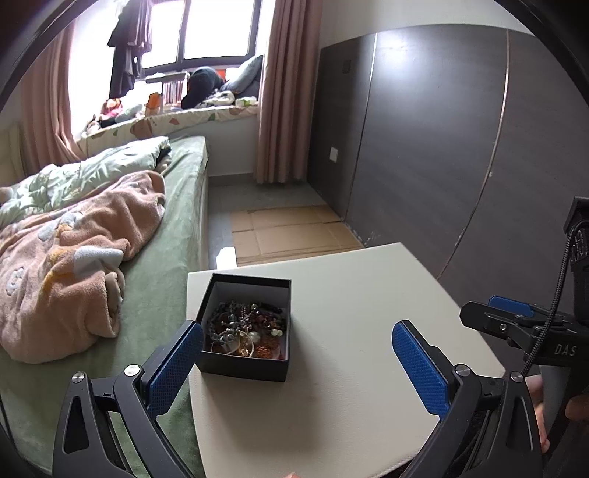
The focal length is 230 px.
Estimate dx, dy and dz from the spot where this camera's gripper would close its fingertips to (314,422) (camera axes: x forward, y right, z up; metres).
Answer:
(0.062, 0.020, -0.143)

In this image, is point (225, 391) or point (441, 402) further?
point (225, 391)

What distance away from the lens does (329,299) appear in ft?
1.104

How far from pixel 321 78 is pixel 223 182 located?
1104 millimetres

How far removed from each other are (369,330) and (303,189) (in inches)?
60.89

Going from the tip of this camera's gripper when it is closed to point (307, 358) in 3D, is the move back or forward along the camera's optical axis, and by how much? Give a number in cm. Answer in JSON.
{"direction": "forward", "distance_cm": 12.7}

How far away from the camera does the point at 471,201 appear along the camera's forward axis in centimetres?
54.5

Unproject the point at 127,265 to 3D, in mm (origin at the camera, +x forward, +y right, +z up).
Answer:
(337, -314, -18)

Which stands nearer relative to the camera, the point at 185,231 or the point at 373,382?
the point at 373,382

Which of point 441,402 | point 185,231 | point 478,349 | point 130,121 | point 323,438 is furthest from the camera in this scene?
point 130,121

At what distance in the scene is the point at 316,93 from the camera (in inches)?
54.33

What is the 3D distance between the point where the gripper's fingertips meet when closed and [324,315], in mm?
192

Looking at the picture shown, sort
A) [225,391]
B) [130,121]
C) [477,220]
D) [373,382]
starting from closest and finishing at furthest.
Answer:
[225,391], [373,382], [477,220], [130,121]

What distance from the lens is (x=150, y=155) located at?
638mm

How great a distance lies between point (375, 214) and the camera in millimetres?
1054

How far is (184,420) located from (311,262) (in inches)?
12.38

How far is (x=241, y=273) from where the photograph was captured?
0.362 metres

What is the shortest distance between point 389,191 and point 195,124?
1355 mm

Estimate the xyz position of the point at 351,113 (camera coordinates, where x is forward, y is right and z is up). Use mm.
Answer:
(1066, 310, 798)

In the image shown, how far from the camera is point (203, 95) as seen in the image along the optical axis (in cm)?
138.5

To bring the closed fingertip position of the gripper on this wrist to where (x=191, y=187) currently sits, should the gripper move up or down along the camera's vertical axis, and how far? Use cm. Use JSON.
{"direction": "up", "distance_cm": 25.4}

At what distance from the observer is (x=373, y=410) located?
20.4cm

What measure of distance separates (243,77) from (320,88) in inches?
24.69

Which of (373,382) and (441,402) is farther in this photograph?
(373,382)

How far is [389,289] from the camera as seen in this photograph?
1.172 feet

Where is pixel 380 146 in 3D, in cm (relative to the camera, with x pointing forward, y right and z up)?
(92.0, 39.4, 50.9)

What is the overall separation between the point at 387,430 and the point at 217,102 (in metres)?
1.925
